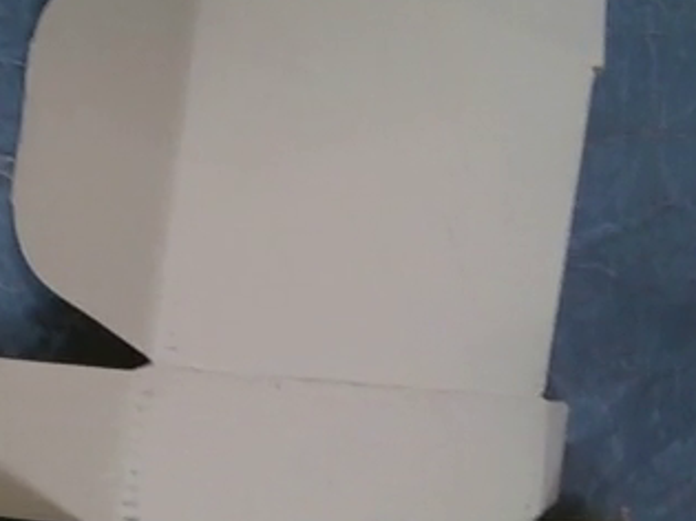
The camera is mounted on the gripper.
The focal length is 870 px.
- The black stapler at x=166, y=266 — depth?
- not in view
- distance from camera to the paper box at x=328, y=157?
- around 8.7 in
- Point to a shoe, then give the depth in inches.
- not in frame
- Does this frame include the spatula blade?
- no
